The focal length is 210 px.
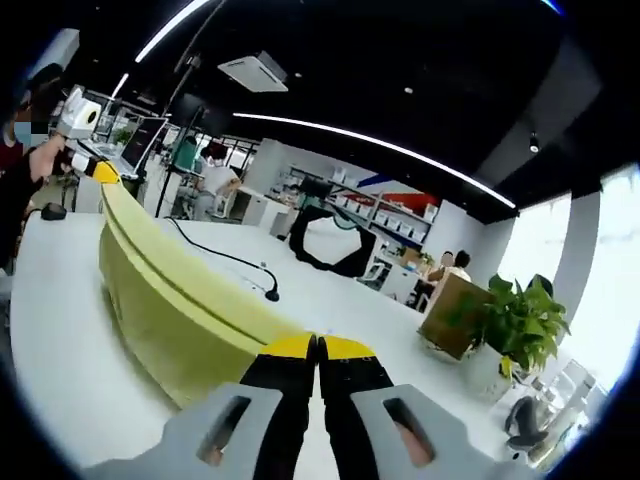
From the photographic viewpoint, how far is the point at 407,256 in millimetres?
2826

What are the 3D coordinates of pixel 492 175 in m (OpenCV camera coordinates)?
(2.982, -1.089, 2.554)

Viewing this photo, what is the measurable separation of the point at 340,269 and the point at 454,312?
2.026 ft

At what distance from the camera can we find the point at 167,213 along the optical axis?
1.889 metres

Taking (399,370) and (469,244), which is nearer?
(399,370)

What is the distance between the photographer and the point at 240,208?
12.922ft

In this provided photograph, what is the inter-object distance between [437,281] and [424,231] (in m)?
2.441

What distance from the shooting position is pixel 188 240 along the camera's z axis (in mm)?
590

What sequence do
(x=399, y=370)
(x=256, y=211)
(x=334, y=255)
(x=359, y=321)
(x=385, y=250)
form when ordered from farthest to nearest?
(x=256, y=211), (x=385, y=250), (x=334, y=255), (x=359, y=321), (x=399, y=370)

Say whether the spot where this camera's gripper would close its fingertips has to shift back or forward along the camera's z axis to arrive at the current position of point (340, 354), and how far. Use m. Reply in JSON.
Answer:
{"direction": "back", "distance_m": 0.042}

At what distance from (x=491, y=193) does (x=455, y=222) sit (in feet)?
5.444

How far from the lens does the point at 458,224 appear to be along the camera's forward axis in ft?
13.999

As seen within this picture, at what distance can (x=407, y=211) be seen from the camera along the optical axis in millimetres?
4648

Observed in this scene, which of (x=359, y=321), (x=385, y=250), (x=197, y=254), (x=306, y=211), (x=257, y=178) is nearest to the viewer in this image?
(x=197, y=254)

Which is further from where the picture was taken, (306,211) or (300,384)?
(306,211)

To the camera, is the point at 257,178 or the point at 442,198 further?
the point at 257,178

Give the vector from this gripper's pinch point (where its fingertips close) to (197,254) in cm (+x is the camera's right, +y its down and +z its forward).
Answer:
(-36.0, -1.1, 41.5)

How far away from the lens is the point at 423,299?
7.920ft

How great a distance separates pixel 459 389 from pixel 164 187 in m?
2.323

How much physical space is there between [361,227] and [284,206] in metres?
3.032

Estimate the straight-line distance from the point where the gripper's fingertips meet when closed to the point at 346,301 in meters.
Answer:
0.618

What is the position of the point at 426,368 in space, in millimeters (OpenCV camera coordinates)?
(291, 346, 431)

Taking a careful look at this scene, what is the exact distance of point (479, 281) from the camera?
10.959 ft

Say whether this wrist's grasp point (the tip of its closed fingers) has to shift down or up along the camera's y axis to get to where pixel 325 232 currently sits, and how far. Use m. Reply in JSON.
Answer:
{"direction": "up", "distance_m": 0.094}

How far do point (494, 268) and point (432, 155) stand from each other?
248.9 cm

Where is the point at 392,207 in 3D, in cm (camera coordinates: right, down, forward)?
(178.6, -76.0, 478.5)

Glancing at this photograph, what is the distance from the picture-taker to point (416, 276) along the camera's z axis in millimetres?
2561
